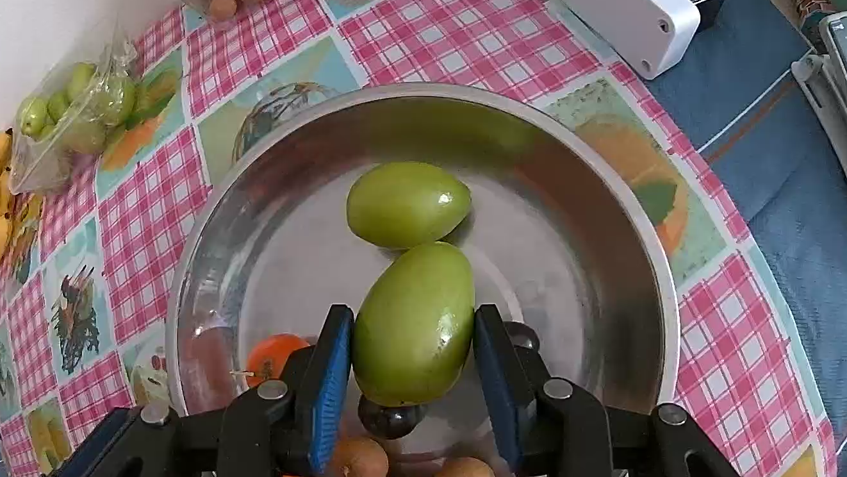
- In the picture, is the metal plate at pixel (559, 241) further left or further right than the large green fruit at pixel (412, 325)?
- right
- If the gripper picked up the large green fruit at pixel (412, 325), would it bring it closer to the camera or farther from the camera to place it at the metal plate at pixel (559, 241)?
- farther
- Which vertical direction in the image is the metal plate at pixel (559, 241) from the large green fruit at pixel (412, 325)? Answer up or down.
- up
- Does the large green fruit at pixel (412, 325) measure over 5 cm across? Write 1 for yes and 0 for no.
- 0
